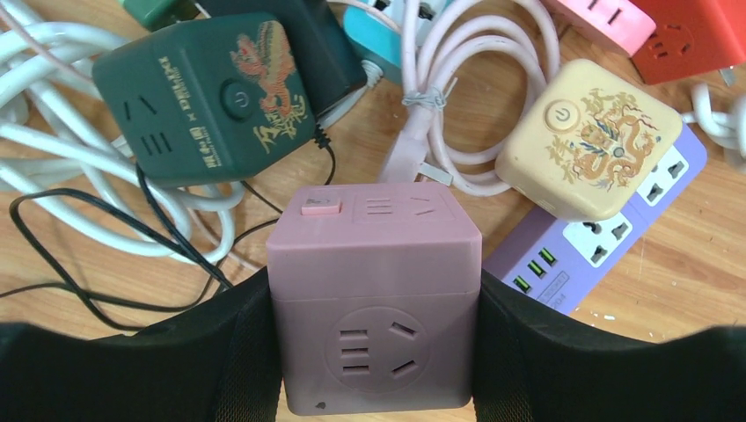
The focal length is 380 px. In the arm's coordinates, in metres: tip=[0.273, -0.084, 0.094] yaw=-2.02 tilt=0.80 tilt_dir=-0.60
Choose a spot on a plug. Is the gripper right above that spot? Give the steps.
Plug: pixel (374, 245)
Going straight down, the gripper lands at: (377, 262)
Gap right in the picture ≈ -0.008 m
Gap up in the picture ≈ 0.015 m
Picture right, in the arm's axes = (cos(yaw), sin(yaw)) = (cos(-2.02), sin(-2.02)) = (-0.434, -0.901)
Picture up, in the arm's axes = (-sin(yaw), cos(yaw)) = (0.901, -0.434)
Move = gap right × picture right + gap up × picture up = -0.008 × (-0.434, -0.901) + 0.015 × (0.901, -0.434) = (0.017, 0.001) m
Goal = tip + move = (0.273, -0.084) + (0.017, 0.001) = (0.290, -0.083) m
Distance to move = √(0.017² + 0.001²) = 0.017 m
Lined up (within 0.02 m)? 0.017 < 0.02, so yes
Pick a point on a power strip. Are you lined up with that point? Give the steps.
Power strip: pixel (555, 255)
Going straight down, the gripper lands at: (377, 262)
Gap right in the picture ≈ 0.112 m
Gap up in the picture ≈ -0.009 m
Picture right, in the arm's axes = (cos(yaw), sin(yaw)) = (cos(-2.02), sin(-2.02)) = (-0.434, -0.901)
Picture up, in the arm's axes = (-sin(yaw), cos(yaw)) = (0.901, -0.434)
Move = gap right × picture right + gap up × picture up = 0.112 × (-0.434, -0.901) + (-0.009) × (0.901, -0.434) = (-0.057, -0.097) m
Goal = tip + move = (0.273, -0.084) + (-0.057, -0.097) = (0.216, -0.181) m
Distance to move = √((-0.057)² + (-0.097)²) = 0.113 m
Lined up (within 0.02 m)? 0.113 ≥ 0.02, so no
